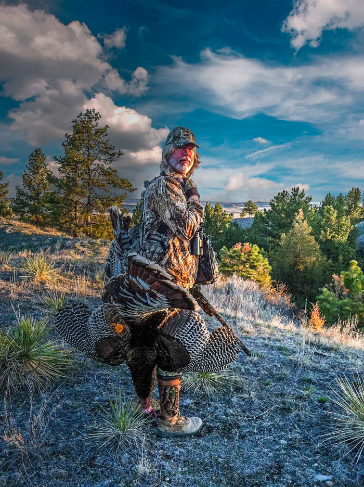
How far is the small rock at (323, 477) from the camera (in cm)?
203.5
